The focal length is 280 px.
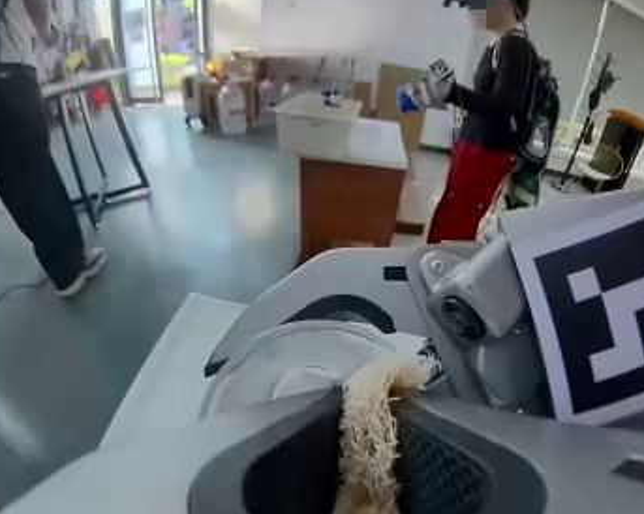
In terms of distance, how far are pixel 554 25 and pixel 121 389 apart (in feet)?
16.402

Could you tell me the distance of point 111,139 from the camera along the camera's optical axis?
2484 millimetres

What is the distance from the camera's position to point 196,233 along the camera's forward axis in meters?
1.422

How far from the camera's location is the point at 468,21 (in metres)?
2.326

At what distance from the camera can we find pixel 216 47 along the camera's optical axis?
10.614 ft

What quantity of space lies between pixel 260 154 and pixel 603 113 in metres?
4.639

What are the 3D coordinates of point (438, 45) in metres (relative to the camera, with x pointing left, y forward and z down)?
(-1.274, 2.584, -2.426)

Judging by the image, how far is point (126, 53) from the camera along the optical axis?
3.382 m

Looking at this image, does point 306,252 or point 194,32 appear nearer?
point 306,252

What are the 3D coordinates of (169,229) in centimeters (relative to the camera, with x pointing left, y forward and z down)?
(80.6, 143.4, -13.7)

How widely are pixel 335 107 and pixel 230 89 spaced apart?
1977mm

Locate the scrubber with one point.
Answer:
(368, 456)

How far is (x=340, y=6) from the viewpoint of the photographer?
2.514 meters

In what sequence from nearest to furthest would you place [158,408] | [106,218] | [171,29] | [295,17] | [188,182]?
1. [158,408]
2. [106,218]
3. [188,182]
4. [295,17]
5. [171,29]

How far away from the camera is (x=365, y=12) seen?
2.510m

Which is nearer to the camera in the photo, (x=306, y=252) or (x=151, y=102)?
(x=306, y=252)

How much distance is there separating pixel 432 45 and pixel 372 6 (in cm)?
81.8

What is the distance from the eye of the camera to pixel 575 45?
2.229 m
